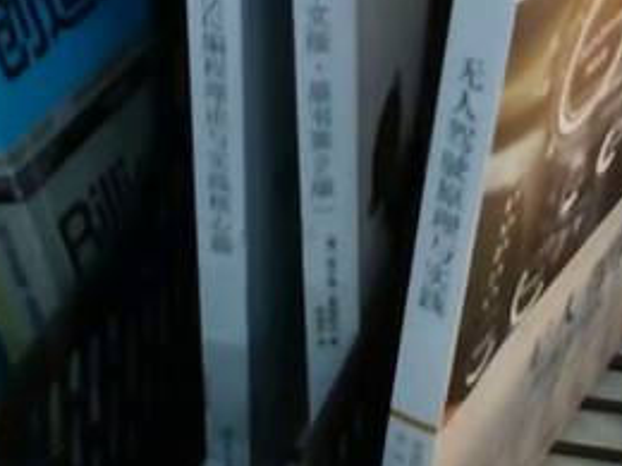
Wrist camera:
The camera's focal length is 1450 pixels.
**Question:** Estimate how far from the lens the spot at pixel (242, 75) is. [cm] Leave out the unit.
**Answer:** 34.7

**Question:** Is the spot at pixel (601, 295) more remote from the camera than the spot at pixel (305, 53)? Yes or no?
**Answer:** Yes.

**Question:** Quick one: the spot at pixel (599, 373) or the spot at pixel (498, 216), which is farther out from the camera?
**Answer:** spot at pixel (599, 373)

**Question:** How far is the spot at pixel (460, 213) from me, looking through this camera (cm)? Leave out the unit.
**Answer:** 29.6

**Question:** What's the distance to the spot at pixel (202, 22) from the camera position (cm)? Leave out the unit.
**Answer:** 34.5

**Question:** How far are the spot at pixel (498, 216) and the spot at pixel (242, 75) from each other (cm)? Leave out the unit.
**Answer:** 7.7

**Question:** Compute the norm of the vector from the spot at pixel (599, 373) to the spot at pixel (460, 213). [cm] Leave out the unit.
**Answer:** 21.1

